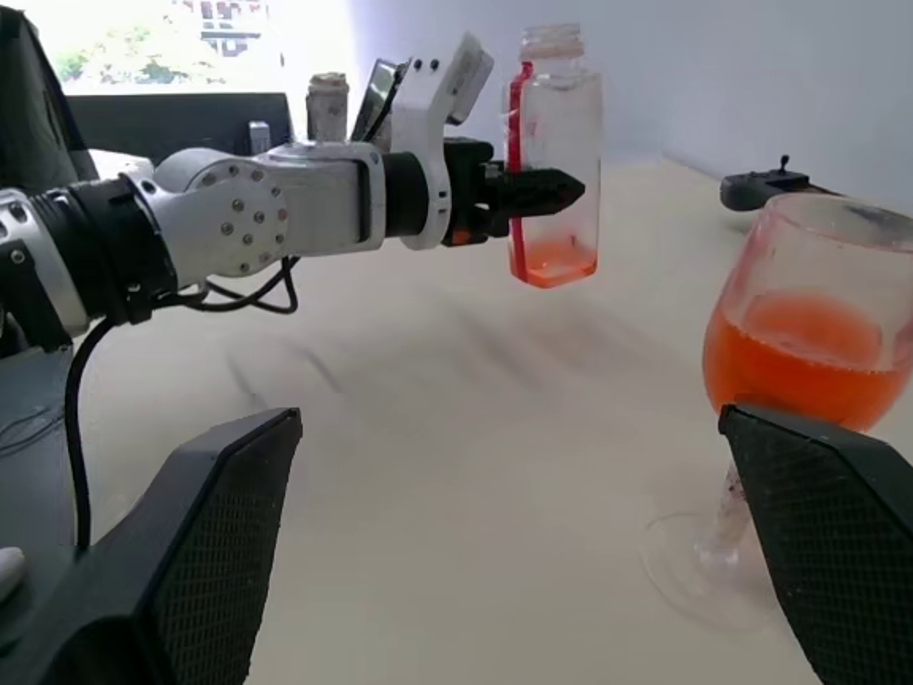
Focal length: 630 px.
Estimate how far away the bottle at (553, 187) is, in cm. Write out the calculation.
Physical span ≈ 15.2 cm
Opposite edges: (553, 26), (553, 286)
Span in pixels = 286 - 26 = 260 px
Distance from the camera = focal length * physical span / span in pixels = 630 * 15.2 / 260 = 36.8 cm
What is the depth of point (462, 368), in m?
0.416
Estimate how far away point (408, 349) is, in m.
0.432
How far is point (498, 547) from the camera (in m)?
0.292
